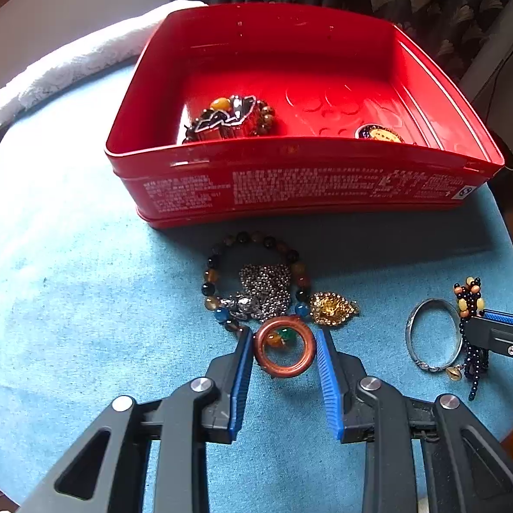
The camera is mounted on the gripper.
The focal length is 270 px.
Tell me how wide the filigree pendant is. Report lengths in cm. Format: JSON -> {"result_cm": 1.9}
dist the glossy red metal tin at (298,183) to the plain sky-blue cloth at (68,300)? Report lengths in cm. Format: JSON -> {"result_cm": 16.1}
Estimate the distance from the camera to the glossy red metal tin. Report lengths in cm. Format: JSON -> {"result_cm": 13.3}
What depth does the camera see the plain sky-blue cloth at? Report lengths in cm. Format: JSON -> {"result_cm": 13.0}
